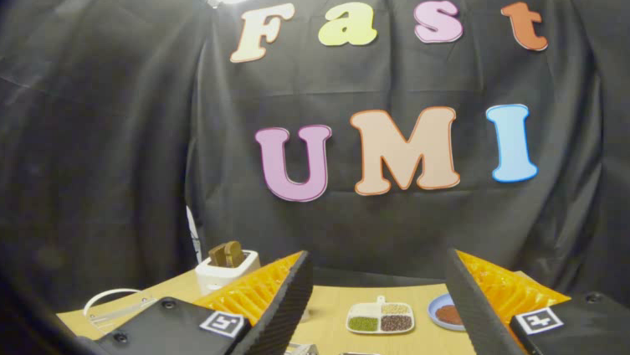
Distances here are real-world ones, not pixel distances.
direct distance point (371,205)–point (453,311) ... 48.6 cm
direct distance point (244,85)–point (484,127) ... 97.5 cm
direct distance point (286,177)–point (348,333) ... 65.3 cm
